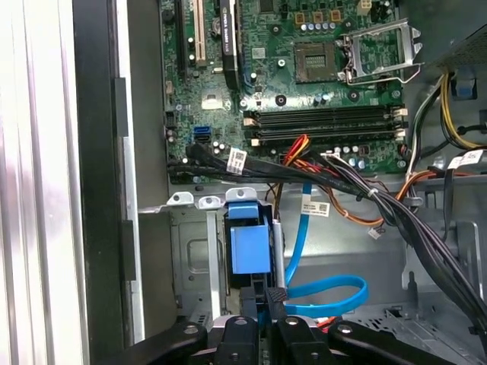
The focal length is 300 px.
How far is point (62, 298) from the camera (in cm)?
33.1
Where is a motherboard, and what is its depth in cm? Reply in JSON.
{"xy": [256, 79], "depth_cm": 31.1}
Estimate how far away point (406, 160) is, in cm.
30.1
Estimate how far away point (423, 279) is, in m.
0.260
